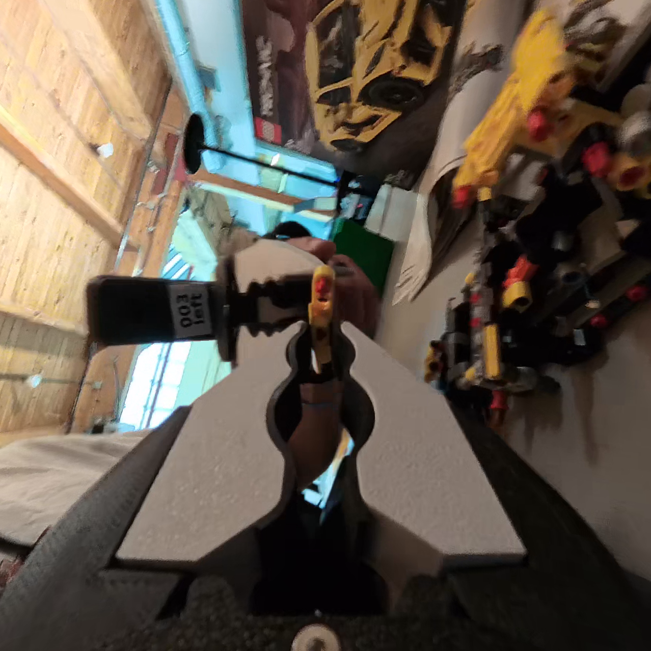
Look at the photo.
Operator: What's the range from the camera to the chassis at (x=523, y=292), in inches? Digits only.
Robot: 6.2
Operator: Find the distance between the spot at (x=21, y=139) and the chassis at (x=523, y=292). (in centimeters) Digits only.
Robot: 404.3
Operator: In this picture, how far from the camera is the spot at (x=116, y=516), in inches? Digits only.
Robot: 2.6
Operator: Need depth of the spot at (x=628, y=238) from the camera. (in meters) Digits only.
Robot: 0.123
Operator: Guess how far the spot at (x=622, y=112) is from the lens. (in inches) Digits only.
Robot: 4.7
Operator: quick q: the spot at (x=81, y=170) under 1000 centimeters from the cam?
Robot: Yes
